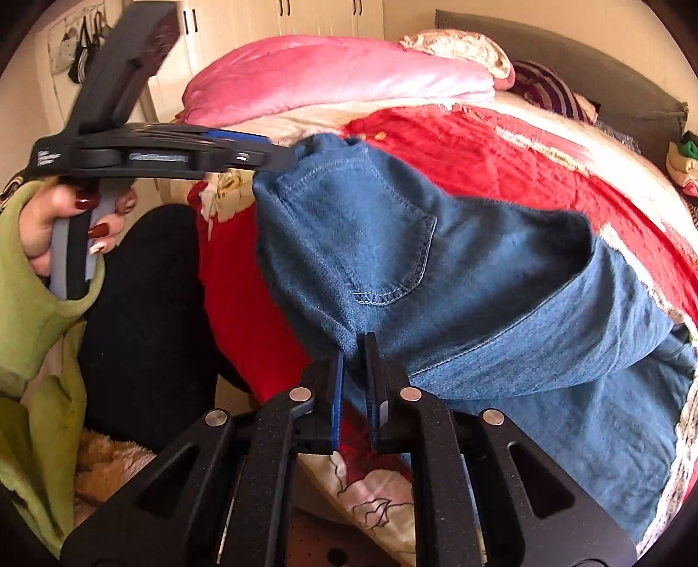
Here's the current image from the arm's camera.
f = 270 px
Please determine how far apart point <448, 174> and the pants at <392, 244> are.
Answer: 0.17 meters
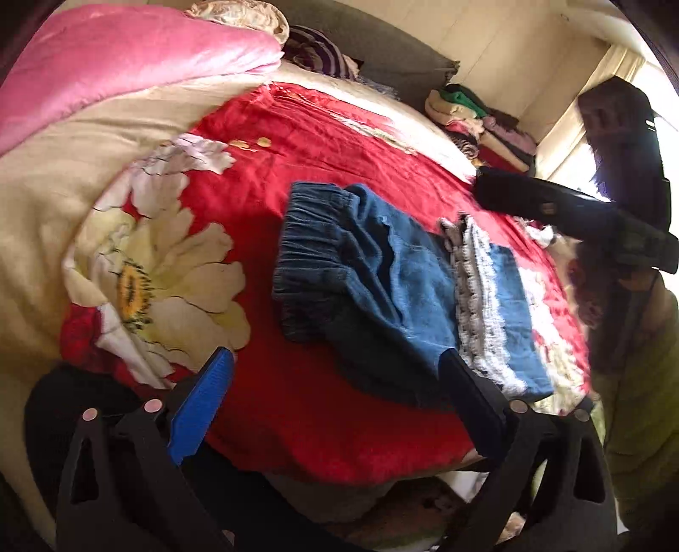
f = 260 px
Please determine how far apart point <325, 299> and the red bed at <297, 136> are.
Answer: 0.26 meters
